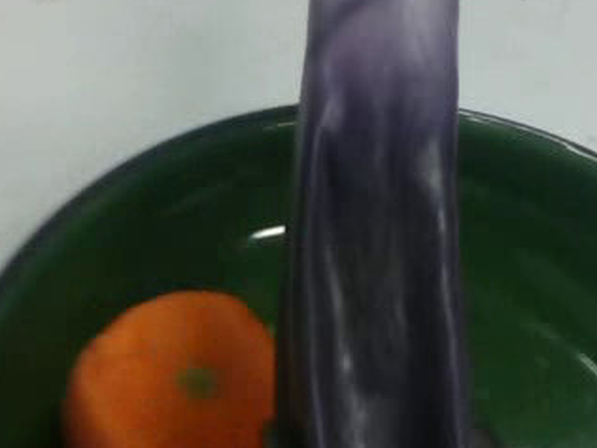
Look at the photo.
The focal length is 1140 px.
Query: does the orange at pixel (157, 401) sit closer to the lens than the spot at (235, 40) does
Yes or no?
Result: yes
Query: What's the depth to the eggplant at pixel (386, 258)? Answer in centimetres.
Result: 16.6 centimetres
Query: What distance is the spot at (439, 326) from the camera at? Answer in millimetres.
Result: 164 millimetres
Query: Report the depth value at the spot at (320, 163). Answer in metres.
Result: 0.170 metres
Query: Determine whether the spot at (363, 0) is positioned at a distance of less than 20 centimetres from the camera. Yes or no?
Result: yes
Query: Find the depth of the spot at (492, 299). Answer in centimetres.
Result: 31.4 centimetres
